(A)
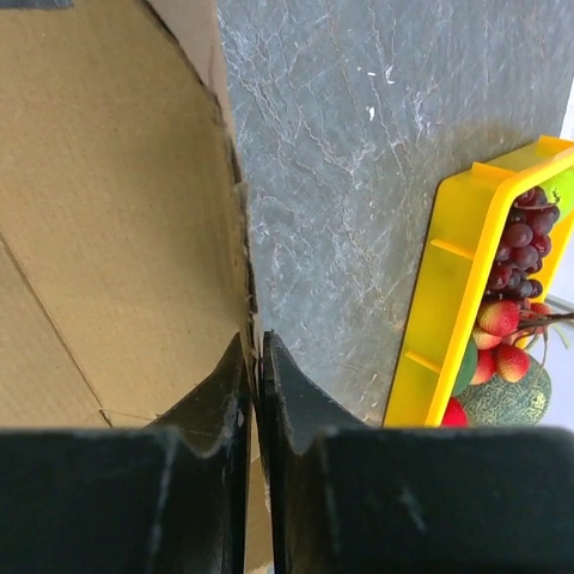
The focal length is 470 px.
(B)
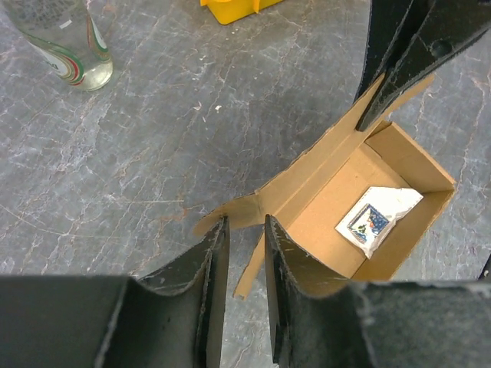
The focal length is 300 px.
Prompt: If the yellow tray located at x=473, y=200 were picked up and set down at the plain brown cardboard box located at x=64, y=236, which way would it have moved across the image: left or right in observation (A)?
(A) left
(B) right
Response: A

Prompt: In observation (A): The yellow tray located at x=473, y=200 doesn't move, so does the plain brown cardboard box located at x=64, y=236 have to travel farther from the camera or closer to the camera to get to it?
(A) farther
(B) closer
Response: A

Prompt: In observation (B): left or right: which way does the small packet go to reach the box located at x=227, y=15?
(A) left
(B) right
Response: A

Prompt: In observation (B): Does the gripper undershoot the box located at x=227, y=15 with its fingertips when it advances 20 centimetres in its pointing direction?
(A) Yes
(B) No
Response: A

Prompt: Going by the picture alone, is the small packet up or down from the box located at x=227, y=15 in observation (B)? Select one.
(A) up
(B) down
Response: B

